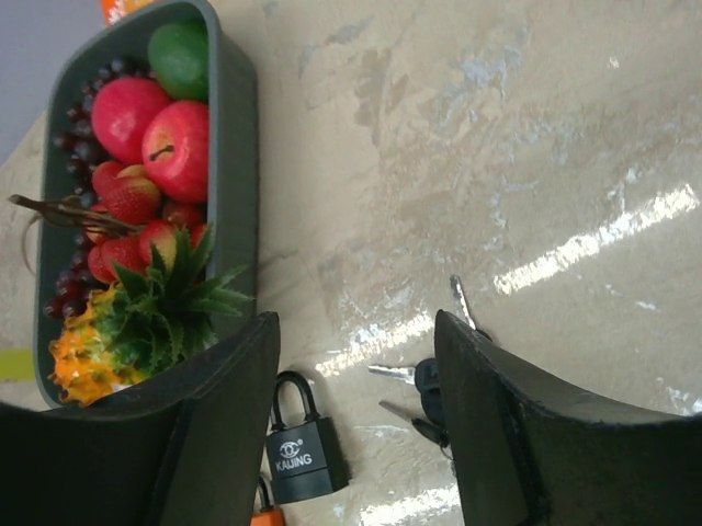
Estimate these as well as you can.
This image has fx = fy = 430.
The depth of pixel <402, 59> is 30.5 centimeters.
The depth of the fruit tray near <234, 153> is 32.5 centimeters.
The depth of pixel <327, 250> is 32.5 centimeters.
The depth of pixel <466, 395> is 10.3 centimeters.
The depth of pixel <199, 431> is 7.5 centimeters.
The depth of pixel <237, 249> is 32.1 centimeters.
